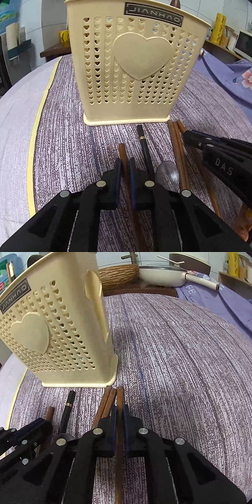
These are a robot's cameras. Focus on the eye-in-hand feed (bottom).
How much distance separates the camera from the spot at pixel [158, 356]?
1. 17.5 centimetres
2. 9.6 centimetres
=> 1. 17.5 centimetres
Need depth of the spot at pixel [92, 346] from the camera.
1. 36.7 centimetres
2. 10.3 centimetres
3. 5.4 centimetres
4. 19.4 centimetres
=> 2. 10.3 centimetres
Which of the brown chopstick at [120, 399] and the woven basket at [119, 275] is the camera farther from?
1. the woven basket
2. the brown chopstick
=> 1. the woven basket
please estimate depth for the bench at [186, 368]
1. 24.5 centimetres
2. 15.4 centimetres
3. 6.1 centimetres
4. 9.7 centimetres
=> 2. 15.4 centimetres
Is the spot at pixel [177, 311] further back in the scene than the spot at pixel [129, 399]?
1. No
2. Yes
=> 2. Yes
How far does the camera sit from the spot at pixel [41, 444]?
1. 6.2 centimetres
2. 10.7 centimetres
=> 2. 10.7 centimetres
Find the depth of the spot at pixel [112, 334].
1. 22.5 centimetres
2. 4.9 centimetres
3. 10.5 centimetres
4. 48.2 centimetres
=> 1. 22.5 centimetres
